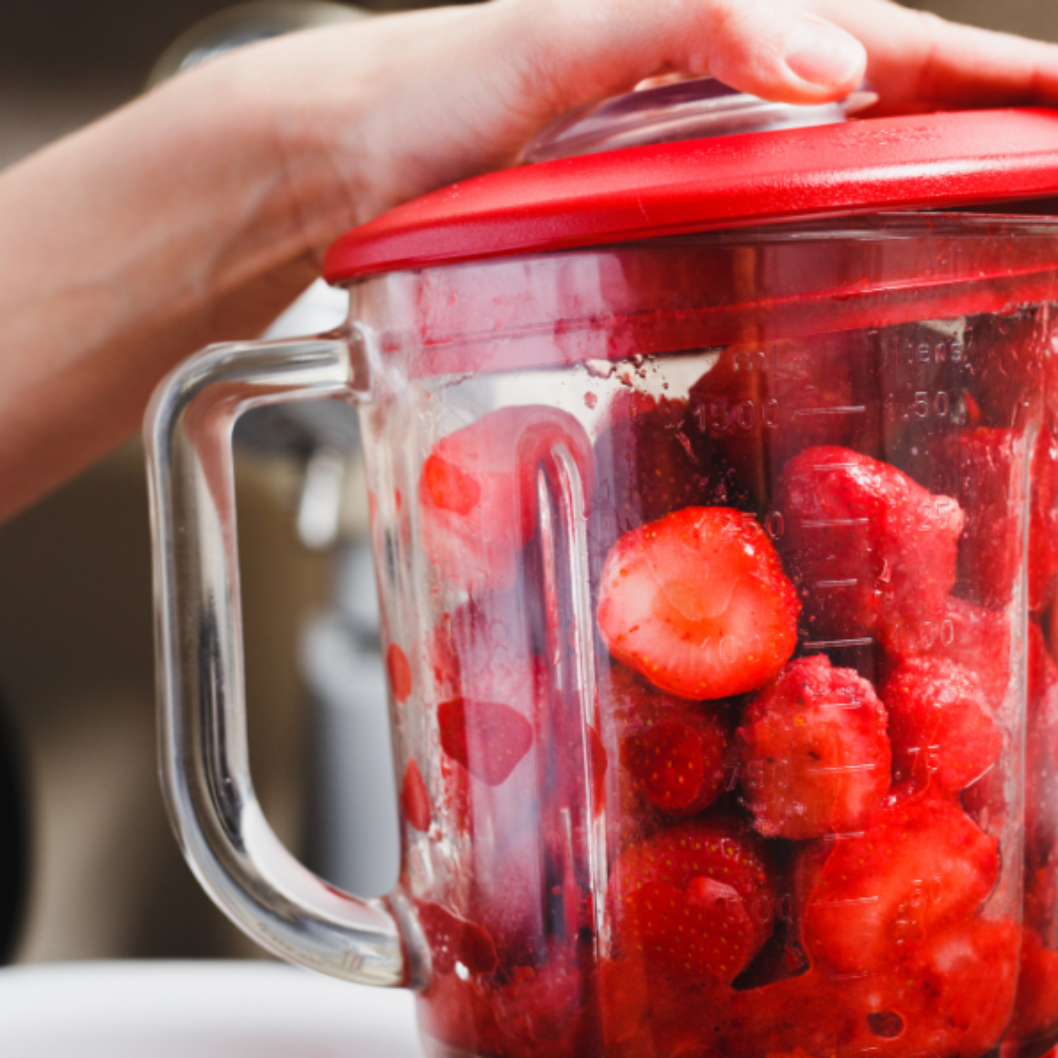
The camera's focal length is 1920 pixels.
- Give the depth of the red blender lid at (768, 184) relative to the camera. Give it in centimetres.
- 32.9 cm
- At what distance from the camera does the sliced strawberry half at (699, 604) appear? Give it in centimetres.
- 34.7 cm
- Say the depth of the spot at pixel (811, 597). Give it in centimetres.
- 34.8 cm
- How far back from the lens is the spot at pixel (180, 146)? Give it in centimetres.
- 49.8 cm
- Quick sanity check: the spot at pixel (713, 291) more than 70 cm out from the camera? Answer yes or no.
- no
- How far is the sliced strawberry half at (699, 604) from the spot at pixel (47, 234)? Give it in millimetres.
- 249 mm
